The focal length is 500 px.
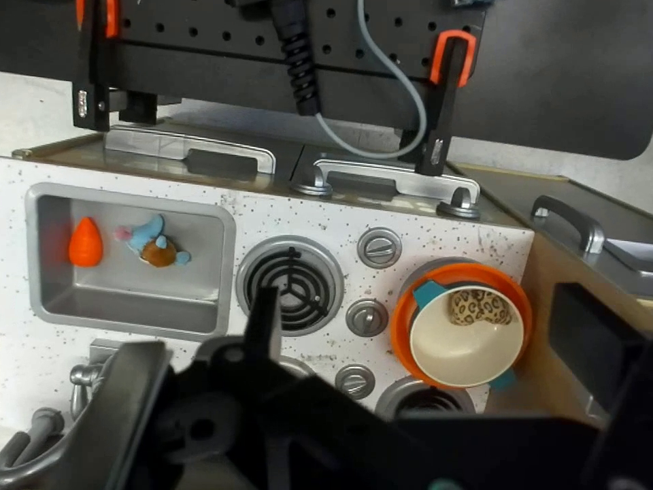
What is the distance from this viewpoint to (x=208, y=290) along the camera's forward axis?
27.55 inches

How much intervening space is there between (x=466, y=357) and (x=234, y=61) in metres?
0.43

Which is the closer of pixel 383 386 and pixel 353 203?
pixel 353 203

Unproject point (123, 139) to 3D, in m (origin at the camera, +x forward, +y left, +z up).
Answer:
(0.698, 0.282, 0.146)

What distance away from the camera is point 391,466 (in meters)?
0.07

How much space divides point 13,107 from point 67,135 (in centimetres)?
12.3

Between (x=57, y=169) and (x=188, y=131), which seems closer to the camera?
(x=57, y=169)

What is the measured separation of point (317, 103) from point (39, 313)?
19.37 inches

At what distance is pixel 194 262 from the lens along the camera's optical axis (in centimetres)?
69.1

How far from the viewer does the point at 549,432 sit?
8.8 centimetres

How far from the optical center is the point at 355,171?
66.2 cm

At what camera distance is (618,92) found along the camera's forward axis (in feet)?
1.27

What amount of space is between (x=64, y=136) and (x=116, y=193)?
64.1cm

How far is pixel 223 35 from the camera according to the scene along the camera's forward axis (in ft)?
1.25

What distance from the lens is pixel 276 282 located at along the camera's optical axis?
62.0 centimetres

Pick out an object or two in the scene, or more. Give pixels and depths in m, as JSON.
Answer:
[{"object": "blue-and-brown plush toy", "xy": [152, 245], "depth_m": 0.653}, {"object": "orange toy", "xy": [86, 243], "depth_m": 0.674}, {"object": "black table", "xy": [373, 82], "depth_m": 0.388}, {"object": "orange bowl", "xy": [403, 333], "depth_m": 0.579}, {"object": "sink", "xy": [135, 309], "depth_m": 0.681}]

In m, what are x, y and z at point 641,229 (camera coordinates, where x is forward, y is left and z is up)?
(0.706, -0.448, 0.022)

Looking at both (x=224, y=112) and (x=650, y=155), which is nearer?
(x=224, y=112)
